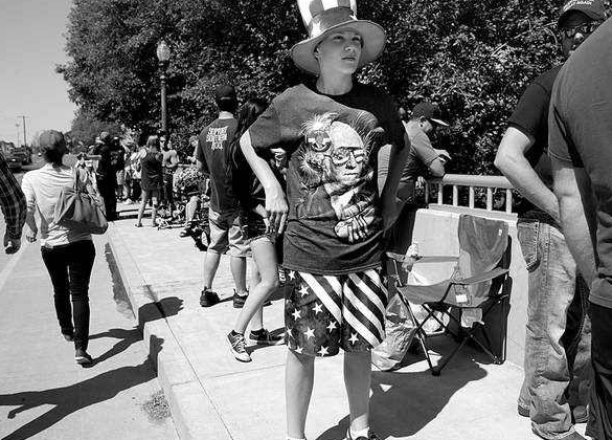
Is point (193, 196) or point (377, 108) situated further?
point (193, 196)

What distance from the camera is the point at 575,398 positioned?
3.24 metres

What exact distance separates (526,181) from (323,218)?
38.6 inches

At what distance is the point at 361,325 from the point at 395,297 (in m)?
1.58

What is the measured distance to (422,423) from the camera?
125 inches

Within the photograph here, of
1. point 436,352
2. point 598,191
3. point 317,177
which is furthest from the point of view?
point 436,352

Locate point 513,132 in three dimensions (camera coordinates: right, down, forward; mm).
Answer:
(1016, -428, 2762)

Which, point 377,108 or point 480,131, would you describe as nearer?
point 377,108

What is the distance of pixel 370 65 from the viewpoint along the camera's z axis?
30.6 ft

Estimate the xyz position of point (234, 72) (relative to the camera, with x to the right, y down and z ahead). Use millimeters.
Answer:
(-1385, -2865, 11044)

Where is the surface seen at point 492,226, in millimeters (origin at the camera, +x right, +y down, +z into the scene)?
(1292, 47, 3915)

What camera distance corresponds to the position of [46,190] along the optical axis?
4.56 meters

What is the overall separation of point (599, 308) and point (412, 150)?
11.0 feet

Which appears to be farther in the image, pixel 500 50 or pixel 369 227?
pixel 500 50

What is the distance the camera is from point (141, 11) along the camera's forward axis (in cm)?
2001

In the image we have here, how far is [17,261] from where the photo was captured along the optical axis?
968 cm

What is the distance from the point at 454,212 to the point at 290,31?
673 cm

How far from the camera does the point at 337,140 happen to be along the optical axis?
255 centimetres

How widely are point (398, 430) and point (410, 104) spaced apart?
7.16m

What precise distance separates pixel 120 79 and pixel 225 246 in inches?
868

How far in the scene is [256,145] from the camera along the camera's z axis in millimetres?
2688

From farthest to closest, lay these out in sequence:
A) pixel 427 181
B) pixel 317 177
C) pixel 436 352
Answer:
pixel 427 181
pixel 436 352
pixel 317 177

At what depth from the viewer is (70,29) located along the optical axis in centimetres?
3467
